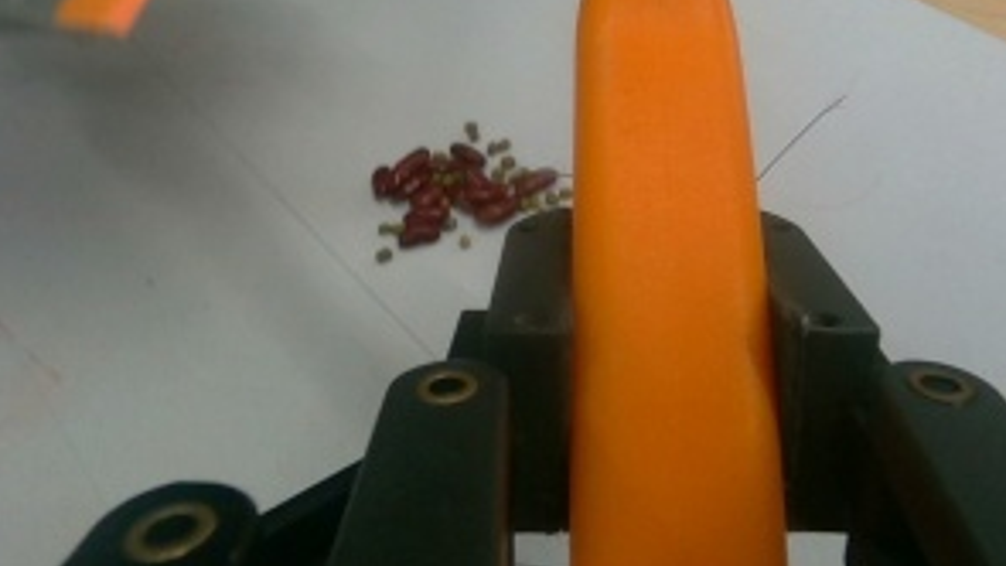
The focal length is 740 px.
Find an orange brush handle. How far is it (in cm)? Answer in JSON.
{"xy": [676, 513], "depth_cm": 7.4}
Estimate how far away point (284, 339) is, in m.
0.23
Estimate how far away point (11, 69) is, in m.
0.31
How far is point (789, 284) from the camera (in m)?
0.08
